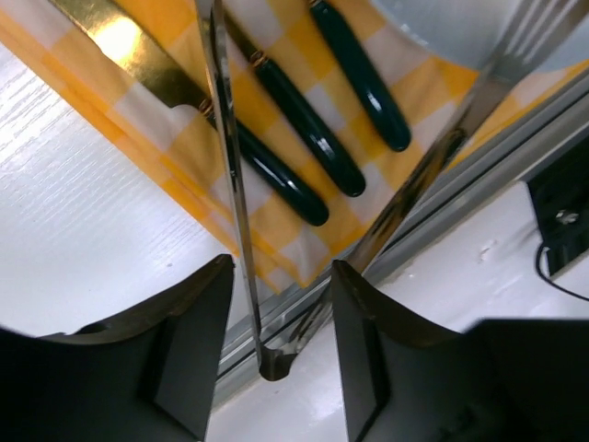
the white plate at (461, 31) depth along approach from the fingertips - 2.4 inches
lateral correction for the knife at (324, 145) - right
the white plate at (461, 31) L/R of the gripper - right
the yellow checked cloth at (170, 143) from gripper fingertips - 2.8 inches
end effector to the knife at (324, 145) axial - 2.3 inches
